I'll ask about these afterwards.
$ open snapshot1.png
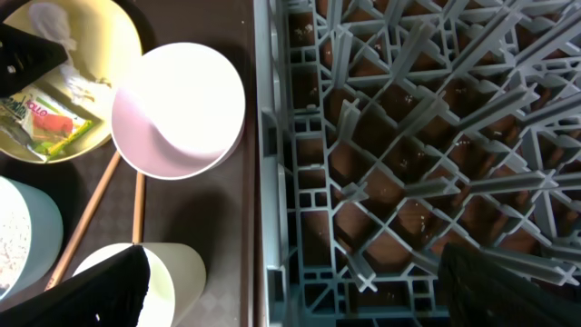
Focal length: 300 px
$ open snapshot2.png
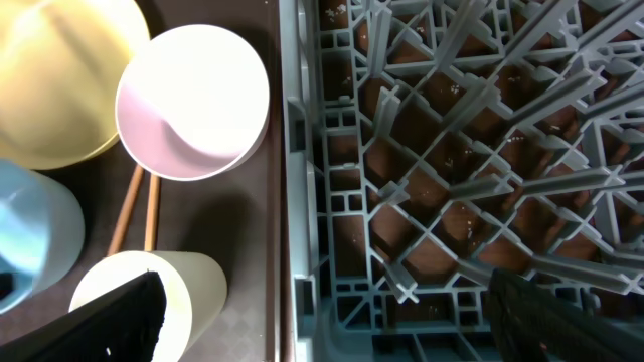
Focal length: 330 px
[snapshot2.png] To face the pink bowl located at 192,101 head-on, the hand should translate 11 centimetres to the left and 2 centimetres up.
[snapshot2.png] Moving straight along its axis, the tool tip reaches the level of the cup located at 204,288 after 9 centimetres.
